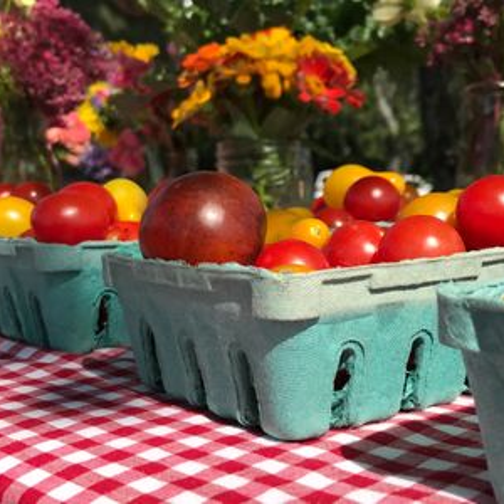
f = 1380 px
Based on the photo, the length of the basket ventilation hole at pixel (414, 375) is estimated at 1.1 in.
